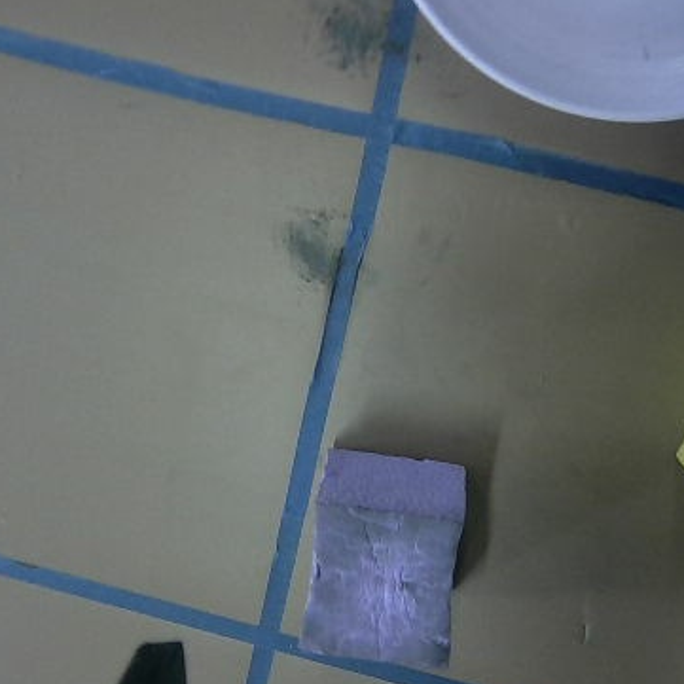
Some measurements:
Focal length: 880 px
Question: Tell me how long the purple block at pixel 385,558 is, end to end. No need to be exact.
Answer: 3 inches

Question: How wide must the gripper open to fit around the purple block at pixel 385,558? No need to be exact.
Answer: 2 inches

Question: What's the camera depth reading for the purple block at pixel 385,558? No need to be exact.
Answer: 13 inches

